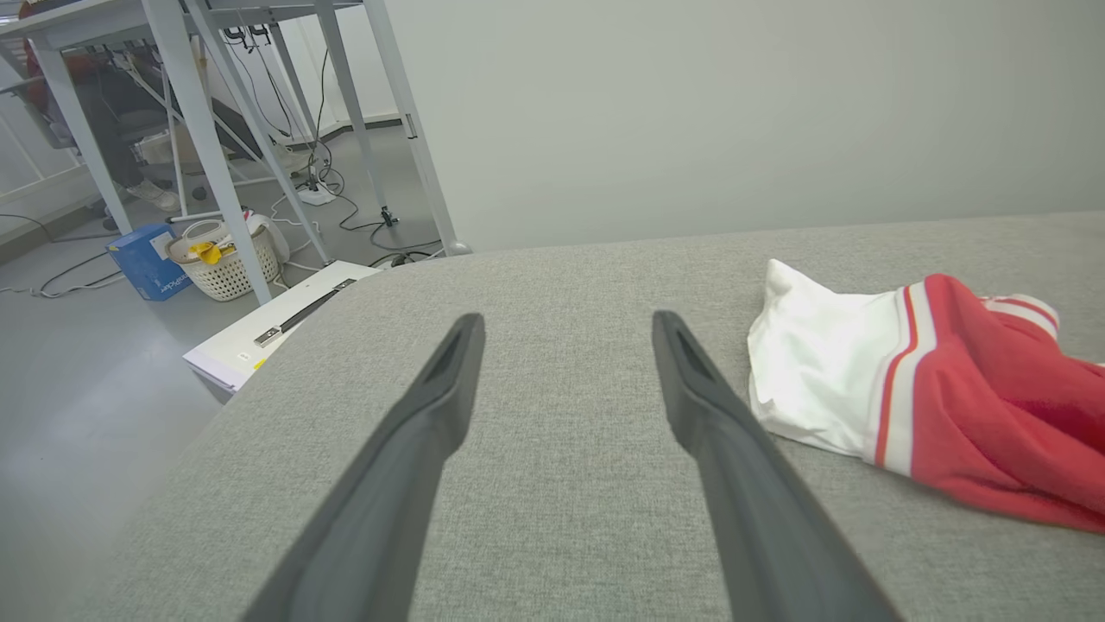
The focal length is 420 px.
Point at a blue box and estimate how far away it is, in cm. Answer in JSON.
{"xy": [159, 279], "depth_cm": 112.4}
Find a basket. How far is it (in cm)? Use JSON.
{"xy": [220, 279], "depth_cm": 103.5}
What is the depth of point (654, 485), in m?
0.183
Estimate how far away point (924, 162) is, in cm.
47.8
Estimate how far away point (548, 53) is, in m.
0.488
